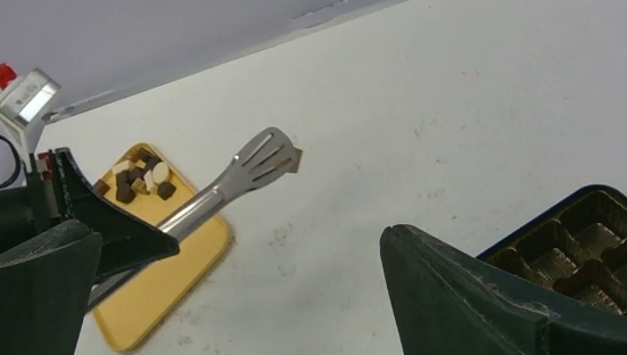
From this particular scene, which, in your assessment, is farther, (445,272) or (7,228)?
(7,228)

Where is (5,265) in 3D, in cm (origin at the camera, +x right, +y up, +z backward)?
(-6.3, -1.8, -9.3)

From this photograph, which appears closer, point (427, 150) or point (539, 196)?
point (539, 196)

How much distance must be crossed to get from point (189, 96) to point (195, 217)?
1.606 ft

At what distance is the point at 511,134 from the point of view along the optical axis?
1.856ft

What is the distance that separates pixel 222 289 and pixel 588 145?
428mm

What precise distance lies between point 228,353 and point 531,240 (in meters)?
0.34

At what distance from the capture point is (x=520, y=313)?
0.276ft

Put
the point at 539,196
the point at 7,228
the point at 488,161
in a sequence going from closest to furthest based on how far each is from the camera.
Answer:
1. the point at 7,228
2. the point at 539,196
3. the point at 488,161

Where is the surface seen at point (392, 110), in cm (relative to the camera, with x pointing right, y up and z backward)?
(9.8, 8.5, -64.9)

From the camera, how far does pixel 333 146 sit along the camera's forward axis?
0.65 m

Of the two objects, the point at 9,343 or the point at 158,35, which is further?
the point at 158,35

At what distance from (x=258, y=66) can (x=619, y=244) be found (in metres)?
0.56

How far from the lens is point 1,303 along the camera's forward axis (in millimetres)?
86

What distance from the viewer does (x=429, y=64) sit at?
663 millimetres

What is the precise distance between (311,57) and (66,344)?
687mm

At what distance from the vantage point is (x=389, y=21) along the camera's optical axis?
2.417 ft

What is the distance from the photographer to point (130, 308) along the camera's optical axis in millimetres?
642

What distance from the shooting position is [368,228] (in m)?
0.57

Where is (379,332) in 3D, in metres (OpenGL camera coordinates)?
(0.064, -0.154, -0.506)

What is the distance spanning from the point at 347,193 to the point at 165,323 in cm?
28.1

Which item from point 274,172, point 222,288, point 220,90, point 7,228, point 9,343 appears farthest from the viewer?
point 220,90

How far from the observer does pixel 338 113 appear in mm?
681
